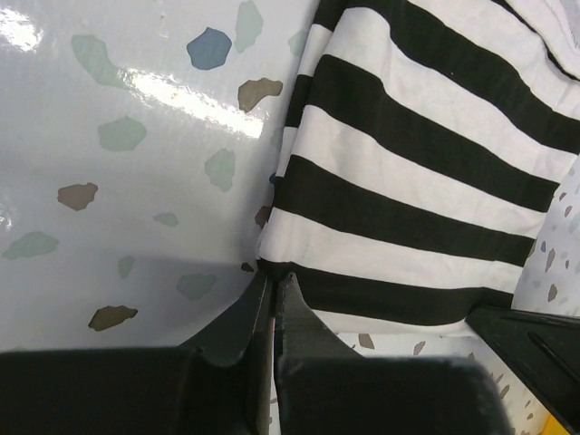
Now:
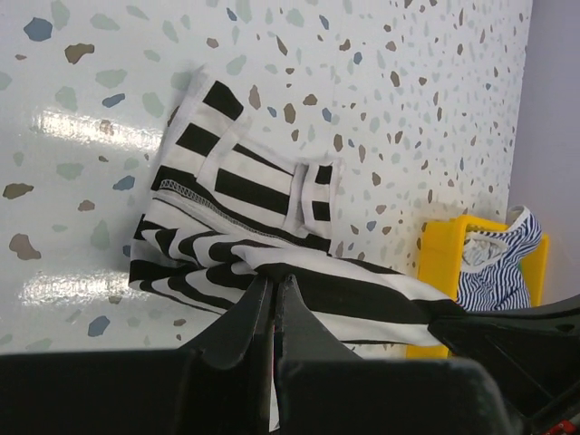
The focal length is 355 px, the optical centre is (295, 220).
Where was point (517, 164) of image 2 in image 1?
out of view
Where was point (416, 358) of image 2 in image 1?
on the gripper
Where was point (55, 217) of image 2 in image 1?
hidden
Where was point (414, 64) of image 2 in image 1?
out of view
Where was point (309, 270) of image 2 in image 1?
moved
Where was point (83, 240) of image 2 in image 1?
hidden
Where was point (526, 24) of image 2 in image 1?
out of view
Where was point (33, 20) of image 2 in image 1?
[207, 32]
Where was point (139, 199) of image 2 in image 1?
hidden
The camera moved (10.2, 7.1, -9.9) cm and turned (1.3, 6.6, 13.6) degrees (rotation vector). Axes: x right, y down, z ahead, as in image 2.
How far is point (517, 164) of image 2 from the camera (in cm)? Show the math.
In image 1: out of view, so can't triangulate
Depth ≈ 72.8 cm
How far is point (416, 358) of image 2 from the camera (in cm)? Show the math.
In image 1: it moves with the camera, so can't triangulate
Depth ≈ 3.3 cm
